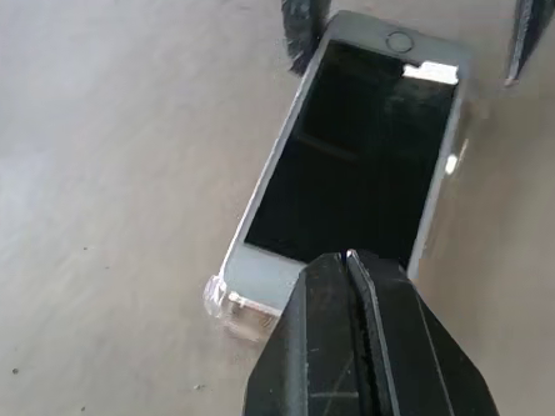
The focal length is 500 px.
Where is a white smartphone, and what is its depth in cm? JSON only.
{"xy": [353, 175], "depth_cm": 15.7}
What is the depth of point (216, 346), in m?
0.157
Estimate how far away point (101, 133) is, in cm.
20.3
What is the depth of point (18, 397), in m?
0.153
